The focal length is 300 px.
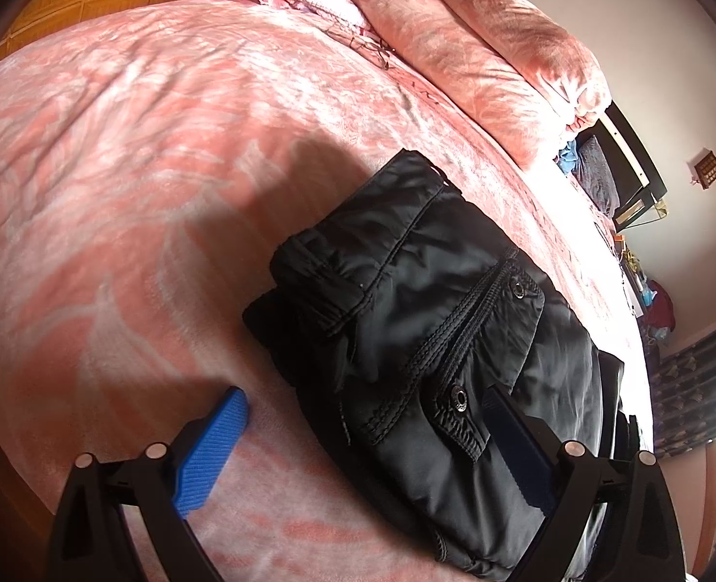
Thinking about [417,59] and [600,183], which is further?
[600,183]

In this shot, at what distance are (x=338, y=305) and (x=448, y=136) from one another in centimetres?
36.1

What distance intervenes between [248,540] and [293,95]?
0.299m

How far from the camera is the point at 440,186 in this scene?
171 millimetres

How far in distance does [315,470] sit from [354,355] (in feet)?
0.167

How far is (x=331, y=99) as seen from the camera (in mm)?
246

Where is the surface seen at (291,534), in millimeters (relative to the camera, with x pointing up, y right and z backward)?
(-89, -25, -80)

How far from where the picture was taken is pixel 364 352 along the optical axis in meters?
0.101

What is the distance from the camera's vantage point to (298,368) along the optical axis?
11.1 centimetres

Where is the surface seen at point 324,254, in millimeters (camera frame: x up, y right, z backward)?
(13, -12, -107)

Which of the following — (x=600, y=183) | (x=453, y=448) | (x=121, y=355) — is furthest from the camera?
(x=600, y=183)

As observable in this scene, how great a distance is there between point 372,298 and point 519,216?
1.104ft

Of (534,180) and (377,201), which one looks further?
(534,180)

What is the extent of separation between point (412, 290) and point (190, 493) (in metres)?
0.115

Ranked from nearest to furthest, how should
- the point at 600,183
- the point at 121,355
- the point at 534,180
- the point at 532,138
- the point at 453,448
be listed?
the point at 121,355 < the point at 453,448 < the point at 532,138 < the point at 534,180 < the point at 600,183

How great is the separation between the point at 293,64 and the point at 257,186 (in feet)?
0.710

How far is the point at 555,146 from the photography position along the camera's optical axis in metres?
0.508

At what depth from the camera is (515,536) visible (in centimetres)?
9.5

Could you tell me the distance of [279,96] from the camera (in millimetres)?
207

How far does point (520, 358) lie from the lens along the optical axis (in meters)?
0.139

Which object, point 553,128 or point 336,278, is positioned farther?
point 553,128

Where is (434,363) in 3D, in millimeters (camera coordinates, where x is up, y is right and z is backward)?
(-31, 32, -120)

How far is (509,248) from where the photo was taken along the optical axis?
17.6cm
